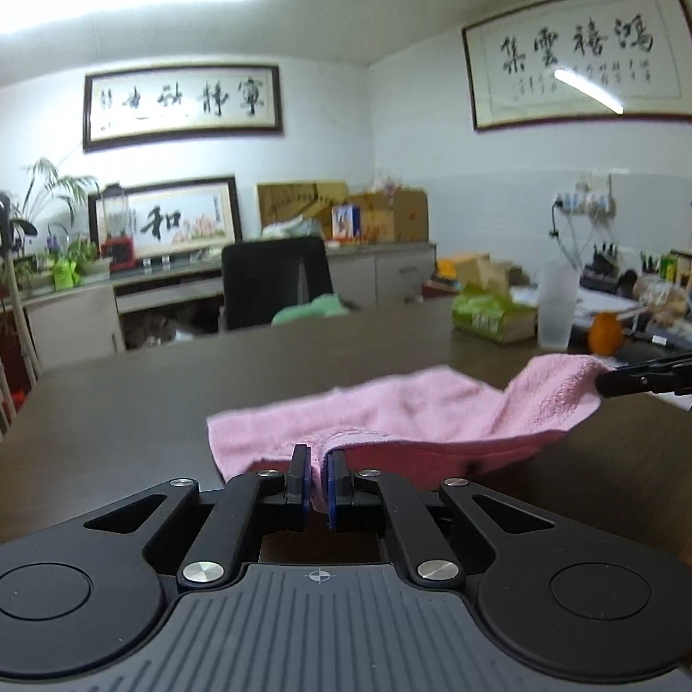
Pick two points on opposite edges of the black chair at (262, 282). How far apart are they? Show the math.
Real size: about 44.7 cm
Opposite edges: (223, 287), (330, 276)
Size in the image = sqrt((330 - 223)^2 + (287 - 276)^2) = 108 px
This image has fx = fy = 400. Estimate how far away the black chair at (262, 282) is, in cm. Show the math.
Depth = focal length * real size / size in the image = 400 * 44.7 / 108 = 165.6 cm
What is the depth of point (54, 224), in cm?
166.0
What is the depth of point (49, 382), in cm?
57.3
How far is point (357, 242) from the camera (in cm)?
208.3
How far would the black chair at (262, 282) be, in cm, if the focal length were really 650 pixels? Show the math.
Depth = focal length * real size / size in the image = 650 * 44.7 / 108 = 269.0 cm
